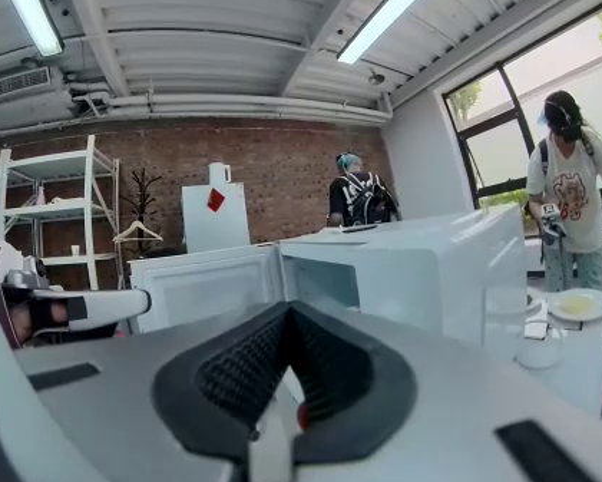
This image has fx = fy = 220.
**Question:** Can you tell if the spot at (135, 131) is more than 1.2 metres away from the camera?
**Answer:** yes

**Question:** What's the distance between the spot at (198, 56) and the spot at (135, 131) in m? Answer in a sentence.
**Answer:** Measured point to point, the spot at (198, 56) and the spot at (135, 131) are 1.07 metres apart.

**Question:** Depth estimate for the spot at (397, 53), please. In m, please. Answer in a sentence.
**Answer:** In camera coordinates, the spot at (397, 53) has a depth of 1.75 metres.

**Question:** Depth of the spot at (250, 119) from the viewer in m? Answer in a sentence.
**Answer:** The camera sees the spot at (250, 119) at a depth of 2.26 metres.

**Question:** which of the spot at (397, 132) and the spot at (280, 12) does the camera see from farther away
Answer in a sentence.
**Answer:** Between the spot at (397, 132) and the spot at (280, 12), the more distant from the lens is the spot at (397, 132).

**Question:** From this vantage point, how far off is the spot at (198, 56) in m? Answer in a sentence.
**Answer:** The spot at (198, 56) appears at a camera distance of 1.44 metres.

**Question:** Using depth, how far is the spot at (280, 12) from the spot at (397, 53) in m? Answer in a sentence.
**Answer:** As the crow flies, the spot at (280, 12) to the spot at (397, 53) is 1.45 metres.

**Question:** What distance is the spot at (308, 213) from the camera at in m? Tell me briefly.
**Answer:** The depth of the spot at (308, 213) is 2.57 metres.

